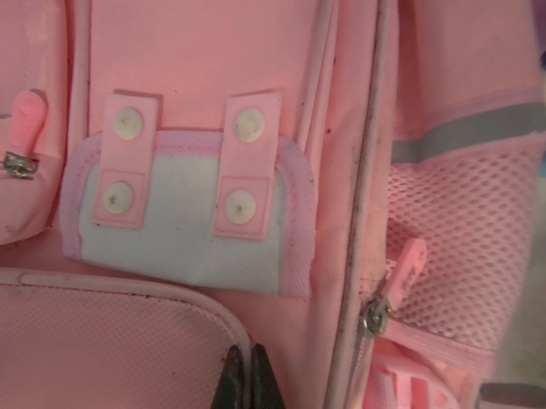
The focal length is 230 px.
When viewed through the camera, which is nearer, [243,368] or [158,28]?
[243,368]

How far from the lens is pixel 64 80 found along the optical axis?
0.099 metres

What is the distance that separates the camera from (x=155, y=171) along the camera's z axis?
3.55 inches

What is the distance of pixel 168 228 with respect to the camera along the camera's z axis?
88 millimetres

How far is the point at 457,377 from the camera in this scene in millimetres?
84

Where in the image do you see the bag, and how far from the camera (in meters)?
(209, 53), 0.096 meters

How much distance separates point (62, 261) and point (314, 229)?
0.118 m

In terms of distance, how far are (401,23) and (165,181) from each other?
10.5 cm

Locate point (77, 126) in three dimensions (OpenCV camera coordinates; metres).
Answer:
(-0.089, -0.033, 0.096)

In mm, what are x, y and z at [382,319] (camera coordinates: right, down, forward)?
(36, 37, 80)

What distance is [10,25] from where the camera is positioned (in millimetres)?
100

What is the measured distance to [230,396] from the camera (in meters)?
0.061

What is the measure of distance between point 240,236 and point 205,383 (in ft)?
0.162

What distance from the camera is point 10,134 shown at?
3.63 inches

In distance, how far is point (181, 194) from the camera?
89 mm

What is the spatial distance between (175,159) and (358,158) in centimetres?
6.9
